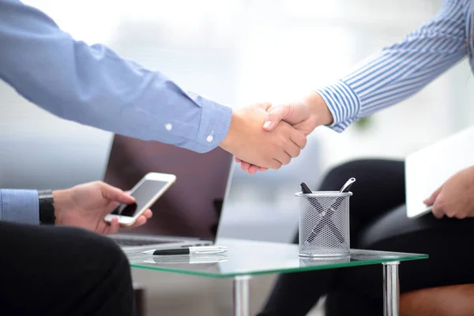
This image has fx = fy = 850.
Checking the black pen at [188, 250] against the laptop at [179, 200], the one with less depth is the black pen.
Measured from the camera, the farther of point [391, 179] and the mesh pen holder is point [391, 179].
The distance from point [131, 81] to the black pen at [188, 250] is 0.27 m.
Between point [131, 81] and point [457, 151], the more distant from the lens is point [457, 151].
